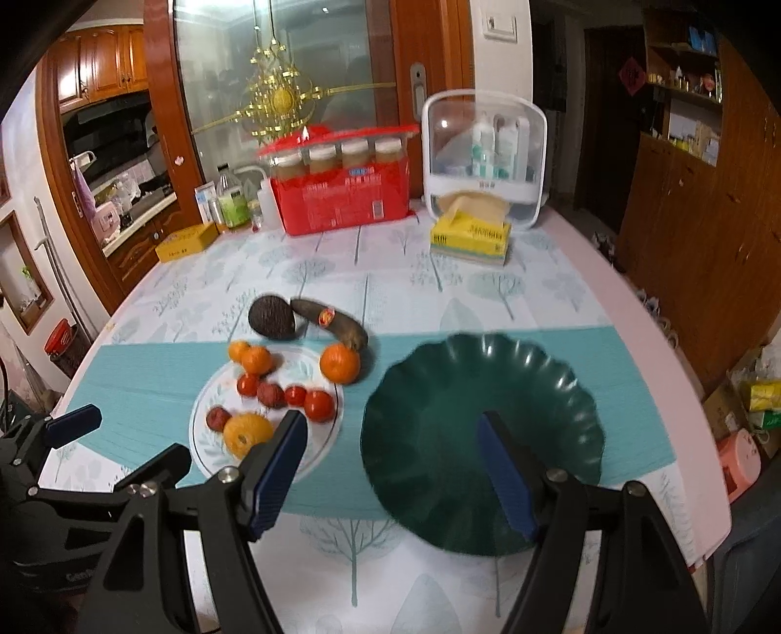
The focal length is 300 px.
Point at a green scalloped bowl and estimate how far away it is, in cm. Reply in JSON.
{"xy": [427, 474], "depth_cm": 25.0}
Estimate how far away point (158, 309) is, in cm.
48.7
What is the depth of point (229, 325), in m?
0.43
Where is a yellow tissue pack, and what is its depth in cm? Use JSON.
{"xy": [459, 234], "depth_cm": 47.5}
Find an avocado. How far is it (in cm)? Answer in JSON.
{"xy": [272, 320], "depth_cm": 36.4}
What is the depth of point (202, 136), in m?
0.58
